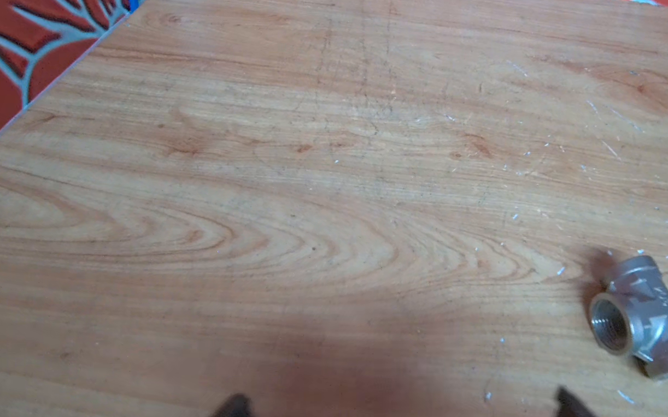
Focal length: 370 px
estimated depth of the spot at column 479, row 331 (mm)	163
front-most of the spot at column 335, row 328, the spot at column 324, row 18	spot at column 335, row 328
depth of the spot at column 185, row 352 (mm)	171
